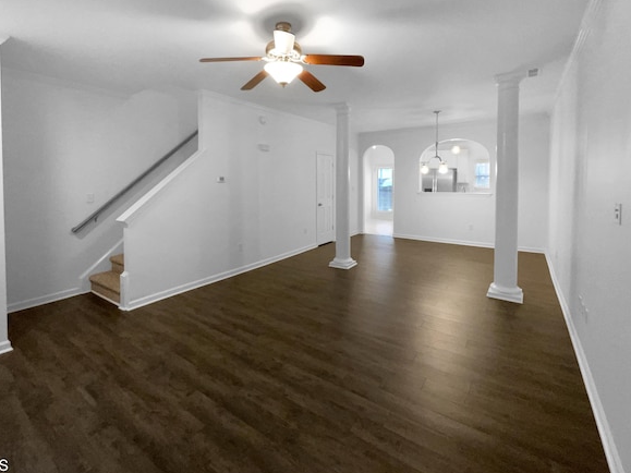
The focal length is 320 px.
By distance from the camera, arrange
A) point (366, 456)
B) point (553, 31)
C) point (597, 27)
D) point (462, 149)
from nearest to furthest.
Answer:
point (366, 456)
point (597, 27)
point (553, 31)
point (462, 149)

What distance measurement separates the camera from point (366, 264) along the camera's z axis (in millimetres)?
5488

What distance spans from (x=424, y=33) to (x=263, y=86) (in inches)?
87.2

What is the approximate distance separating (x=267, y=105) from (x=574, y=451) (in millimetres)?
5195

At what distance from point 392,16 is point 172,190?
3100mm

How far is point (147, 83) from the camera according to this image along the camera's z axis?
3886 millimetres

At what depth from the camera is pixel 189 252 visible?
4.27 meters

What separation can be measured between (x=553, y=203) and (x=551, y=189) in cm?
35

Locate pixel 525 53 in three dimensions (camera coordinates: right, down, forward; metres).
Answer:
(2.07, -1.79, 3.05)

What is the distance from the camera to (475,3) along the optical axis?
7.21ft

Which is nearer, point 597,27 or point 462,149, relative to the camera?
point 597,27

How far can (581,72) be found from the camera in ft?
8.87

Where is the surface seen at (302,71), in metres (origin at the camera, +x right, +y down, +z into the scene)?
(-0.10, -1.29, 2.44)

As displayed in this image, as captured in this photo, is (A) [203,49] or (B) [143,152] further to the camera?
(B) [143,152]

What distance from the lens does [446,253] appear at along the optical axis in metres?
6.26

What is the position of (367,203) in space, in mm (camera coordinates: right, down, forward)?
(1989, -1274, 11981)

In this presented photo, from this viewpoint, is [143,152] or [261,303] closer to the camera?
[261,303]

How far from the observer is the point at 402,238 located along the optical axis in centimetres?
787

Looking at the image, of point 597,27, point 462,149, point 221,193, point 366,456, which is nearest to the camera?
point 366,456

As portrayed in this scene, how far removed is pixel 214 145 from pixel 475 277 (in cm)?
426

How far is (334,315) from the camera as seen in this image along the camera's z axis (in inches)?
135

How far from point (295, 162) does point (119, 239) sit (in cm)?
319

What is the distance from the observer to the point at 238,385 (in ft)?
7.43
